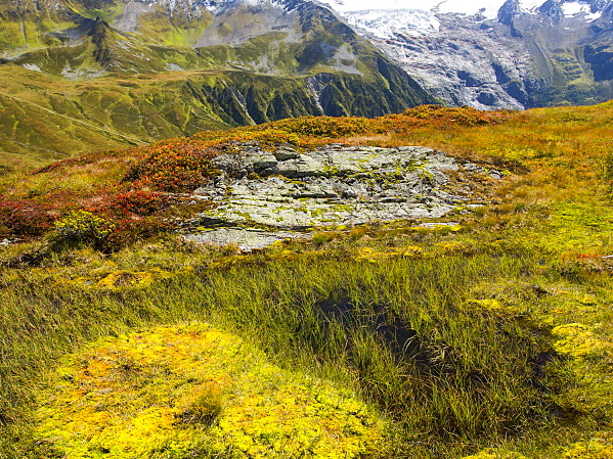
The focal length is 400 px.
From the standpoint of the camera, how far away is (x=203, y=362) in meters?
7.27

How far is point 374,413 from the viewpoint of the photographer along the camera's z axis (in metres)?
6.20

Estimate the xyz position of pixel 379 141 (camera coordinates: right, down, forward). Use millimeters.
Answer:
(4838, -6113, 27389)

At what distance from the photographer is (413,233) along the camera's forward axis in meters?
14.7

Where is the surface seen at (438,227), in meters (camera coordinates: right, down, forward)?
(4.81, -0.13, 15.25)

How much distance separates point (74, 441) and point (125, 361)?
182 centimetres

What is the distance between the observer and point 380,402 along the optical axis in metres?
6.50

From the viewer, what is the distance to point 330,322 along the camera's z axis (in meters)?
8.74

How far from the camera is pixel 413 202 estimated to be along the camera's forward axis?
1856 centimetres

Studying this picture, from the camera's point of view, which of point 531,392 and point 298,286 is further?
point 298,286

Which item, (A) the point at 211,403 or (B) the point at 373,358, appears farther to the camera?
(B) the point at 373,358

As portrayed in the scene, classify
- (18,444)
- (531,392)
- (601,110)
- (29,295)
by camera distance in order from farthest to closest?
(601,110), (29,295), (531,392), (18,444)

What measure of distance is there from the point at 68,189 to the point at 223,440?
18948 mm

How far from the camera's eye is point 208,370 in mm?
7030

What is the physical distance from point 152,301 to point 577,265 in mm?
10840

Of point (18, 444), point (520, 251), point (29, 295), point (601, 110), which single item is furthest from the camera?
point (601, 110)

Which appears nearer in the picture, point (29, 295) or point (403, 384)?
point (403, 384)

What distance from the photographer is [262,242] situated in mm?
14035

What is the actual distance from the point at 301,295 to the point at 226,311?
1.92 m

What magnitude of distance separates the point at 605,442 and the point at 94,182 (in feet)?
77.9

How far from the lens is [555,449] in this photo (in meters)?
5.53

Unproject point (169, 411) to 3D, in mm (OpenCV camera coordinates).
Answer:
(-2101, 2732, 6019)

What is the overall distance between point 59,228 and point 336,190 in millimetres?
12296
